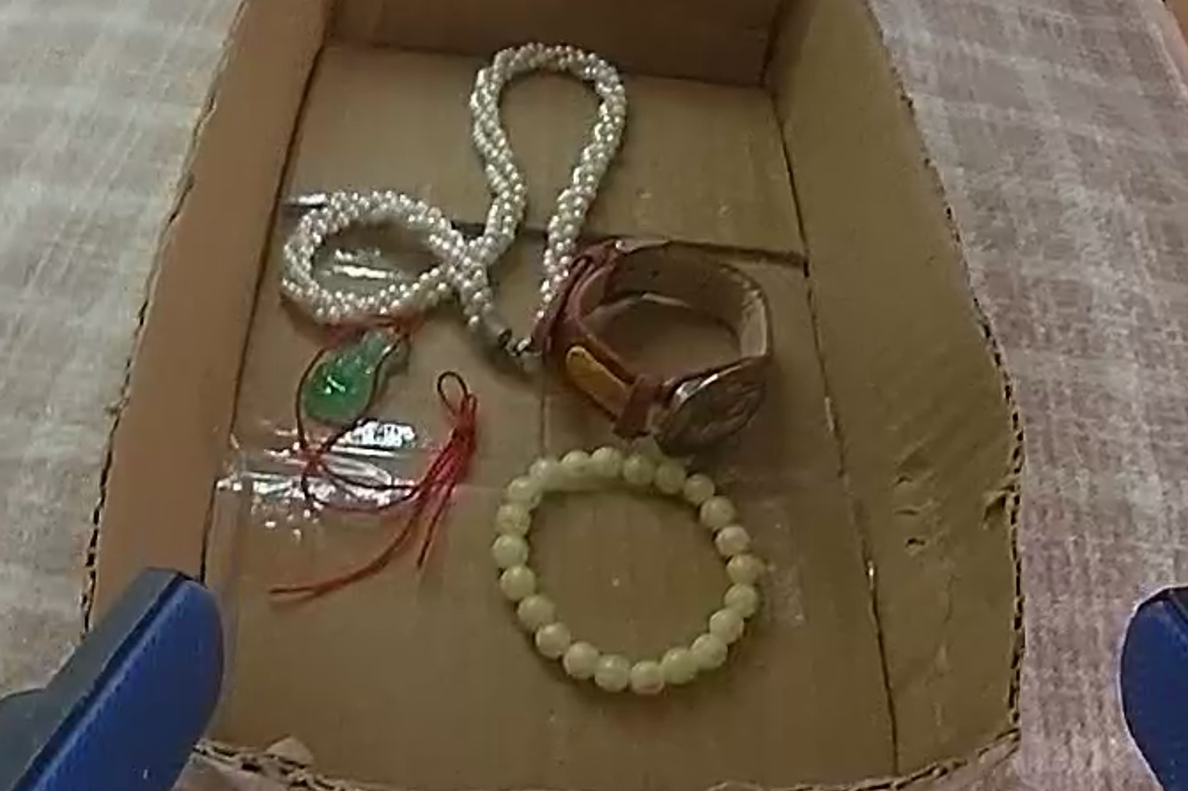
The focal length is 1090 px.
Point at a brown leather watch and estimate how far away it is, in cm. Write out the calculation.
Position in the image: (698, 409)
Edge pixels: (563, 293), (766, 394)
Span in pixels = sqrt((766 - 563)**2 + (394 - 293)**2) = 227 px
True span ~ 5.5 cm
Distance = focal length * true span / span in pixels = 1090 * 5.5 / 227 = 26.4 cm
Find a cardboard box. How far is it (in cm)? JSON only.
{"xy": [402, 698], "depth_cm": 21.1}
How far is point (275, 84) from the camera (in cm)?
29.2
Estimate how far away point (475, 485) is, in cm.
25.0
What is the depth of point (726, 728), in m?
0.221
